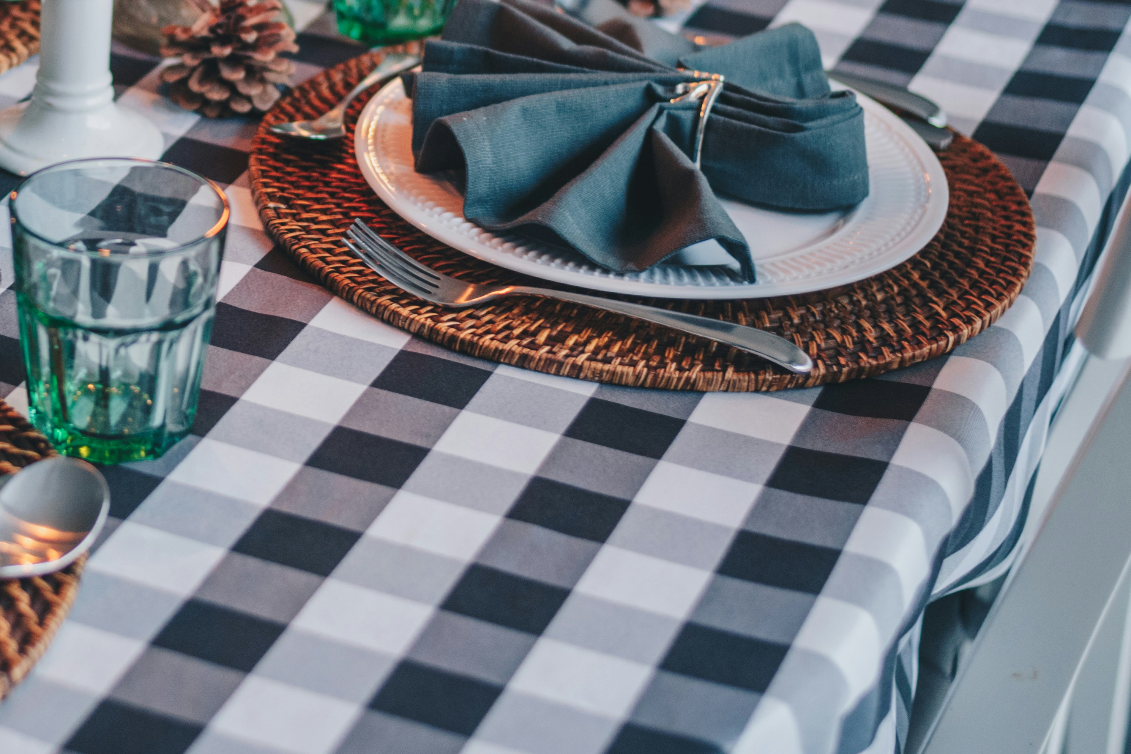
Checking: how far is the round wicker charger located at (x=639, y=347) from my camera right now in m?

1.35

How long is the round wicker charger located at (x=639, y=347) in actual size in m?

0.32

